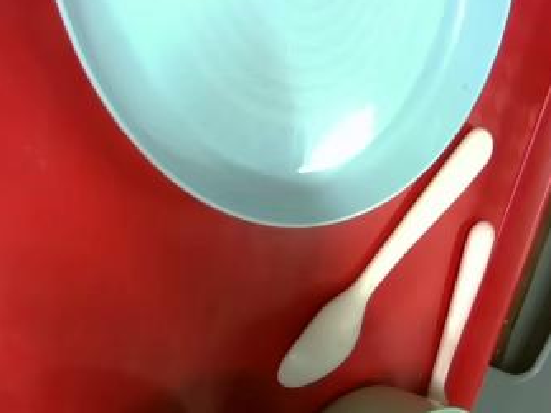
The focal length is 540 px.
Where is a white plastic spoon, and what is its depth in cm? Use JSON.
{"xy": [324, 346], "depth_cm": 24.3}
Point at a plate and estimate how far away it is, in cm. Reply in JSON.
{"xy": [287, 76], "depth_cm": 19.8}
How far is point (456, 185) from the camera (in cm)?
26.1
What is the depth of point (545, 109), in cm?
29.4
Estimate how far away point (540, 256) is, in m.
0.344
